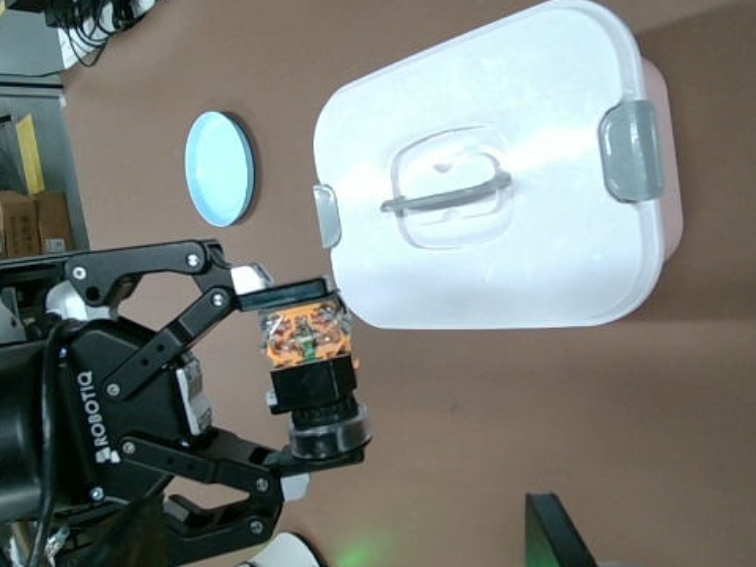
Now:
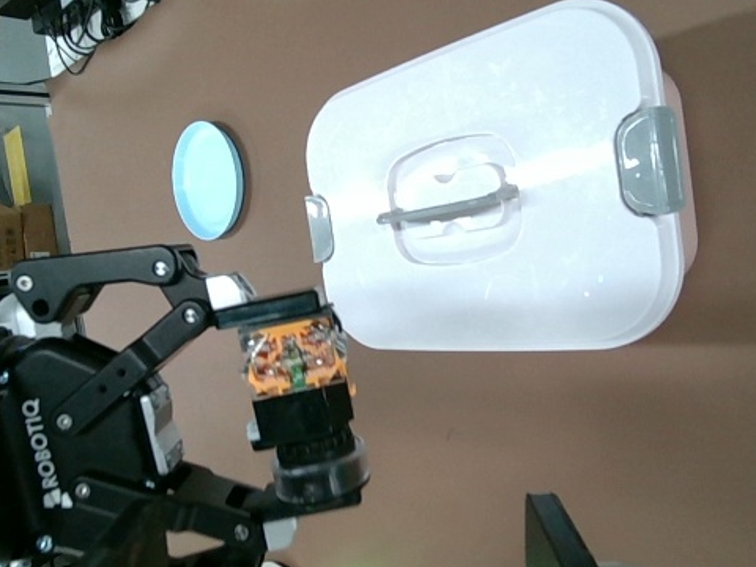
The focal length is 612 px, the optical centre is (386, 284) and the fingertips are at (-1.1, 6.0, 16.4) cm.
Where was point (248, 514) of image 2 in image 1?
[267, 469]
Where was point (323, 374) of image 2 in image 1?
[330, 349]
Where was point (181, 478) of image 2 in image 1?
[210, 439]
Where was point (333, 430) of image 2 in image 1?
[339, 397]
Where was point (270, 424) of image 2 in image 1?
[285, 391]
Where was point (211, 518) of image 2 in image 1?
[237, 472]
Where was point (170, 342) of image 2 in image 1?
[201, 322]
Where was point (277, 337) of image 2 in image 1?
[291, 318]
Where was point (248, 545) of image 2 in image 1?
[267, 496]
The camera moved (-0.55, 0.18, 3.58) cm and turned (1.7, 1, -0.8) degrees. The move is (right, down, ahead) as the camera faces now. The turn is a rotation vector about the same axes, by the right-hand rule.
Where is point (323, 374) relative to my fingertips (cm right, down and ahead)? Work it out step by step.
Same point in image 1: (330, 349)
Lens distortion: small
Corrected for the turn = (330, 349) rotated by (-1.7, -1, 0.8) degrees = (318, 367)
Shift in y = 367 - 374 = -7 px, too small to triangulate
Depth by eye: about 19.9 cm
Right of the camera = (x - centre x) * depth / focal length = (323 - 386) * 19.9 / 612 = -2.0 cm
Down from the camera = (y - centre y) * depth / focal length = (374 - 284) * 19.9 / 612 = 2.9 cm
From the fingertips = (right, down, depth) - fingertips = (-2.0, 2.9, 19.9) - (-1.1, 6.0, 16.4) = (-0.9, -3.1, 3.5) cm
Between the fingers? no
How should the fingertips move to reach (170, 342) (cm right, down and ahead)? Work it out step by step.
Same point in image 1: (201, 322)
Lens distortion: small
Corrected for the turn = (201, 322) rotated by (-1.7, -1, 0.8) degrees = (188, 338)
Shift in x = 188 - 170 = 18 px
Pixels from centre = 188 - 386 = -198 px
Depth = (focal length * move right - pixels from centre * move ahead) / shift = (612 * (-0.55) - (-198) * 3.58) / 18 = (-336.6 - (-708.84)) / 18 = 372.24 / 18 = 20.7 cm
Right of the camera = (x - centre x) * depth / focal length = (170 - 386) * 20.7 / 612 = -7.3 cm
Down from the camera = (y - centre y) * depth / focal length = (342 - 284) * 20.7 / 612 = 2.0 cm
From the fingertips = (right, down, depth) - fingertips = (-7.3, 2.0, 20.7) - (-1.1, 6.0, 16.4) = (-6.2, -4.0, 4.3) cm
Between the fingers? no
